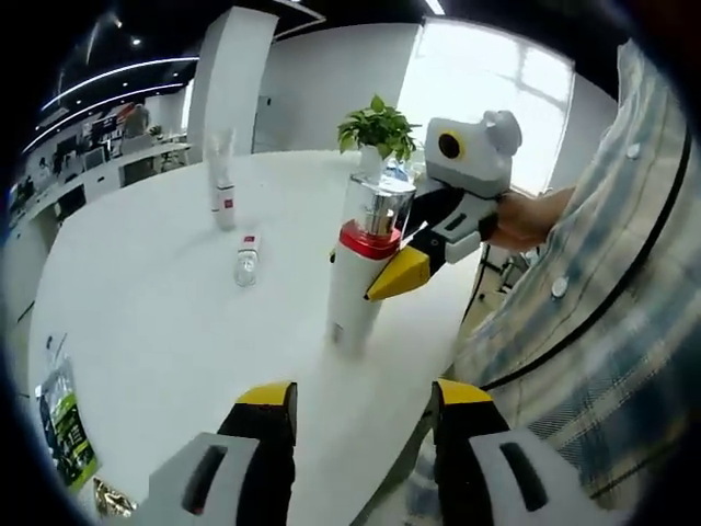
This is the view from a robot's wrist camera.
Depth to the point at <338, 138>, please. I need it in centimeters. Answer: 101.3
Checking: how far is the point at <278, 159> from my camera right now, in centimeters? Answer: 94.1
does the point at <471, 260> exceed 30 cm in distance from the camera
Yes or no? Answer: yes
Kindly provide the distance between the point at <266, 419> and the point at <471, 260>. I need it in centimeters. Answer: 48.7
What's the distance from my viewpoint to the point at <340, 186>, in centimeters? Answer: 69.3
Using depth, how far is the point at <234, 227> from the point at <338, 138>, in centimeters? Answer: 88.8
